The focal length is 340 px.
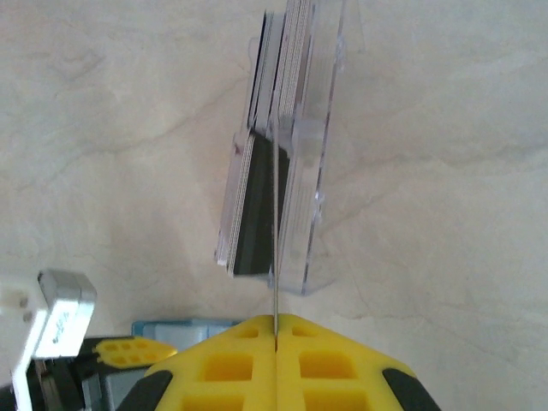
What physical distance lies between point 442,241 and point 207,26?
0.308 m

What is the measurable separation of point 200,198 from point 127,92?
16.3 centimetres

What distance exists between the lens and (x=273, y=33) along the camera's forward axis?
0.765 feet

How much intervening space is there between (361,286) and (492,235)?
3.97 inches

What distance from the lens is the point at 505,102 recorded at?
24.7cm

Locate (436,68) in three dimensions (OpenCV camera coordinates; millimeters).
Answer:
(133, -111, 267)

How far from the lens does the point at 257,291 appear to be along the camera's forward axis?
29.7cm

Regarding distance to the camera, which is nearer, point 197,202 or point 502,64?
point 502,64

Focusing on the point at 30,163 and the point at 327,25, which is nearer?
the point at 327,25

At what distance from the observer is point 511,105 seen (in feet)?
0.805

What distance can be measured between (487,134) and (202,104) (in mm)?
254

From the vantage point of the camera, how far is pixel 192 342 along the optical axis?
1.021ft

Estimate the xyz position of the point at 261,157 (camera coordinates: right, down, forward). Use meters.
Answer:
(-0.005, -0.031, 0.215)

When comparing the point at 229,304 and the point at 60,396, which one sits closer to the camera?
the point at 60,396

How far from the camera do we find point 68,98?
41.4 centimetres

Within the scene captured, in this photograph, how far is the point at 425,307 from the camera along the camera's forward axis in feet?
0.817

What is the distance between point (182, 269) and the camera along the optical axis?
0.326 metres

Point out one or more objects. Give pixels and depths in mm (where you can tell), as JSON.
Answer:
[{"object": "holder", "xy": [184, 329], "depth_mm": 316}, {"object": "clear plastic stand", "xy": [308, 145]}]
